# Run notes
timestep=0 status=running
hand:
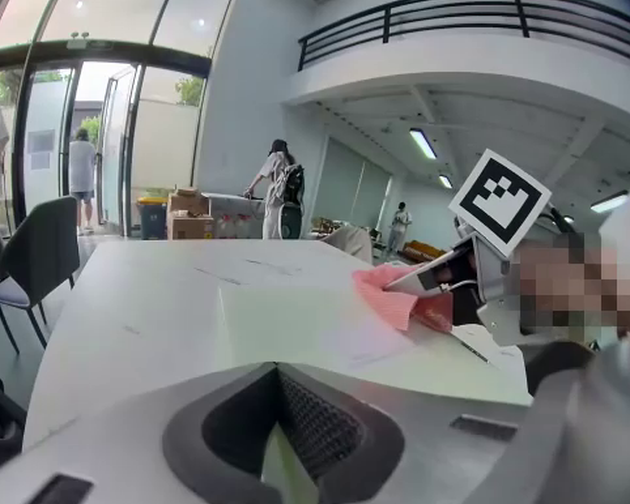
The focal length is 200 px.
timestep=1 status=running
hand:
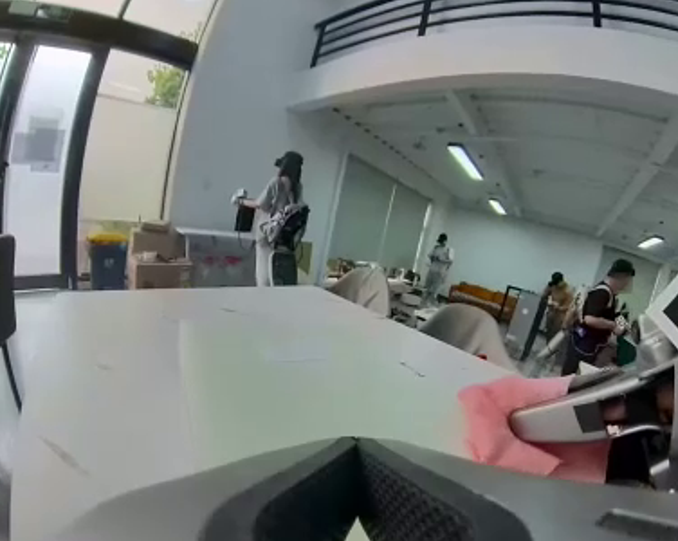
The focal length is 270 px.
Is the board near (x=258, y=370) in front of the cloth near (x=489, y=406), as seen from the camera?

no

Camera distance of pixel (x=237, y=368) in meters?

about 0.35 metres

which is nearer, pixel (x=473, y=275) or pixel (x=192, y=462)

pixel (x=192, y=462)

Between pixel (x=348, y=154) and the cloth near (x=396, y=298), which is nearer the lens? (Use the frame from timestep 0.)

the cloth near (x=396, y=298)

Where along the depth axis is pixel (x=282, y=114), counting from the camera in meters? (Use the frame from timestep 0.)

about 2.96 metres

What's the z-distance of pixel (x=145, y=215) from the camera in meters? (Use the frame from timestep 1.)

about 2.68 metres

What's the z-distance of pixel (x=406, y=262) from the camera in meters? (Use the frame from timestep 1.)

about 6.36 metres

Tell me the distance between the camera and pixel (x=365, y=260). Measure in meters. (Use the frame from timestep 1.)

about 5.40 metres

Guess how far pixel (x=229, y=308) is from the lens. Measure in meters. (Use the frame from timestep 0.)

about 0.25 metres

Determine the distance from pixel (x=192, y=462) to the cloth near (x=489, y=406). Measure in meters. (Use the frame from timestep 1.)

about 0.26 metres

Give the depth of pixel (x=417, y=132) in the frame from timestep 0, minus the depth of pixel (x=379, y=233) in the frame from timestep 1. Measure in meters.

-2.72 metres

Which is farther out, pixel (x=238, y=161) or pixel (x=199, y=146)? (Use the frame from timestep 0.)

pixel (x=238, y=161)

